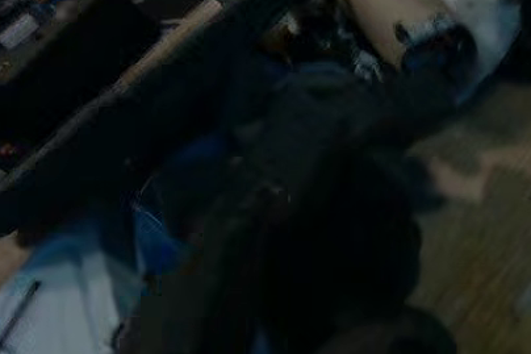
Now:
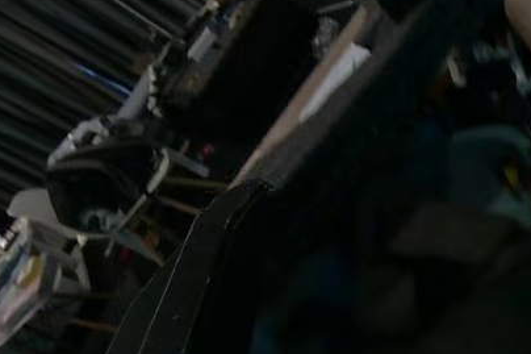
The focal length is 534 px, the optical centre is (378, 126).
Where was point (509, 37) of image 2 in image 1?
[335, 2]
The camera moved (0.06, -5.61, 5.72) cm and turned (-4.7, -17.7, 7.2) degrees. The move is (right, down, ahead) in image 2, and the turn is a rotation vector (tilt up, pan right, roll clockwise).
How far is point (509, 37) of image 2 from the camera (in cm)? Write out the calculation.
Match in image 1: (335, 2)
Lens distortion: small
Without the rotation = (335, 2) rotated by (4.7, 17.7, -7.2) degrees = (484, -52)
Shift in y = -52 - 37 = -89 px
Pixels from centre = -52 - 126 = -178 px
Depth = (focal length × move down - pixels from centre × move ahead) / shift = (534 × (-5.61) - (-178) × 5.72) / (-89) = (-2995.74 - (-1018.16)) / (-89) = -1977.58 / (-89) = 22.2 cm
